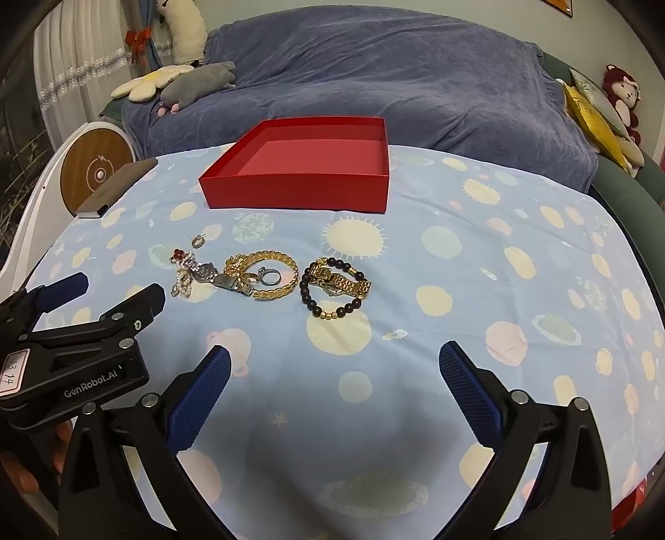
Q: I want to know how far pixel 182,348 is from pixel 401,130.
A. 257 mm B. 469 mm C. 141 mm D. 856 mm
A: D
Q: the depth at pixel 401,130?
A. 748 mm B. 185 mm C. 372 mm
A: A
Q: Which lies at the greater depth: pixel 278,102 or pixel 182,348?
A. pixel 182,348 B. pixel 278,102
A: B
Q: Check which of pixel 336,230 and pixel 115,218 is farther from the camera.
A. pixel 115,218 B. pixel 336,230
A: A
Q: Of pixel 542,352 and pixel 311,201, which lies nearer to the camera?
A. pixel 542,352 B. pixel 311,201
A: A
Q: Calculate the distance from pixel 336,230 to pixel 542,352.
A. 90 mm B. 248 mm C. 411 mm D. 149 mm
A: B
